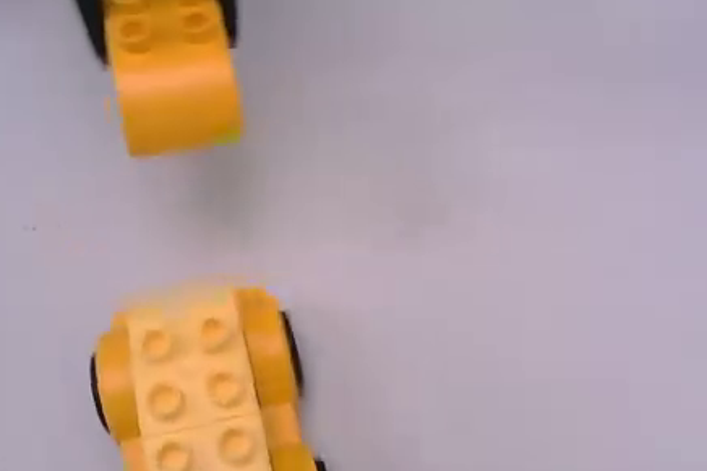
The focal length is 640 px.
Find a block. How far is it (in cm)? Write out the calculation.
Location: (172, 67)
Opposite edges: (113, 73), (229, 50)
Span in the image = sqrt((229 - 113)**2 + (73 - 50)**2) = 118 px
Physical span ~ 3.1 cm
Distance from the camera = focal length * physical span / span in the image = 640 * 3.1 / 118 = 16.8 cm
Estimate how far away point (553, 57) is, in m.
0.28
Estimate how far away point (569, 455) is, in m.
0.20
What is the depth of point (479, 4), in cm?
29.8
